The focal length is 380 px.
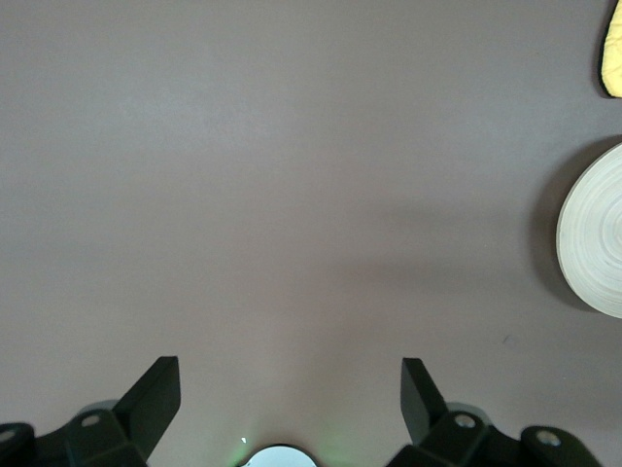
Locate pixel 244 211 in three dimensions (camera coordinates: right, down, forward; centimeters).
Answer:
(-11.5, -4.3, 62.3)

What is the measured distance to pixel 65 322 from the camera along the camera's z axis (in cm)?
66.9

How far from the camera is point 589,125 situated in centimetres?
58.9

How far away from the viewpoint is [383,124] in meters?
0.590

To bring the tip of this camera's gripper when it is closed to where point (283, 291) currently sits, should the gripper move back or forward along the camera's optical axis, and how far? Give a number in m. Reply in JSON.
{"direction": "forward", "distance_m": 0.487}

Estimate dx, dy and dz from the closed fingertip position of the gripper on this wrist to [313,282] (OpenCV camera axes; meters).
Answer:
(0.009, 0.015, 0.483)

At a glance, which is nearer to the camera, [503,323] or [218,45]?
[218,45]

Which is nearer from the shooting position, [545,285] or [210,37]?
[210,37]

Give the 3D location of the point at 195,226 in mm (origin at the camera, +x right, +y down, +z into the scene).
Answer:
(-198, -19, 629)

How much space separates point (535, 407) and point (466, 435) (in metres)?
0.749

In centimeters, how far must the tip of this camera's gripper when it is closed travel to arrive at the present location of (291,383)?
56.4

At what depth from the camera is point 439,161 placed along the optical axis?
601mm

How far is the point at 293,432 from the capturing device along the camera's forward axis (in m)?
0.711

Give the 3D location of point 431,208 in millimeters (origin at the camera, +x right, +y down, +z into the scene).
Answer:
(192, -48, 618)

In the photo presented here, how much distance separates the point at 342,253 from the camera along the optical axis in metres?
0.635

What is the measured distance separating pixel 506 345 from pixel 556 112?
0.400 meters

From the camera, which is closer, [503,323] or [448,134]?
[448,134]

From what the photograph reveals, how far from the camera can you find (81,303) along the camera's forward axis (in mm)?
661

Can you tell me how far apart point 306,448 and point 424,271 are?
0.406 meters

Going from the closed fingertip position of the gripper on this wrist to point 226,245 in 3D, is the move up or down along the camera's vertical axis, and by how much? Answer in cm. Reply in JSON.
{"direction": "up", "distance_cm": 4.9}

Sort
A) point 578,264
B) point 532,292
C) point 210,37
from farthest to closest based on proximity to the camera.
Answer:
point 532,292 → point 578,264 → point 210,37

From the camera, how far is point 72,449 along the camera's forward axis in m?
0.093

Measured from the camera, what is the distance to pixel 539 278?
64.2cm

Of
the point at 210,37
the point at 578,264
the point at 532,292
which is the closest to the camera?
the point at 210,37

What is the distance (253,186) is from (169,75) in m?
0.212

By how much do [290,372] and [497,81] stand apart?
0.594 meters

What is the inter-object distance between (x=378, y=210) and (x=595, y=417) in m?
0.570
